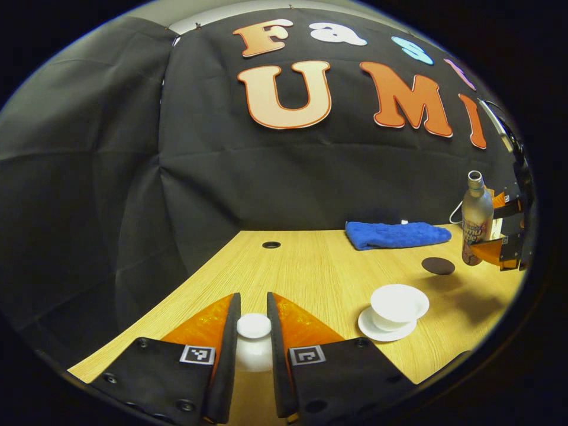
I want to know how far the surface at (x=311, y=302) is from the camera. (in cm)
28.1
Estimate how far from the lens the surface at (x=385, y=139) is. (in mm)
529
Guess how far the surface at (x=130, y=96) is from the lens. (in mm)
345
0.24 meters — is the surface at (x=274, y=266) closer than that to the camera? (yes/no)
no
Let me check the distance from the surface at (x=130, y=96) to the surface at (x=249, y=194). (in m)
0.595
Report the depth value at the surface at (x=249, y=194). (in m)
0.635
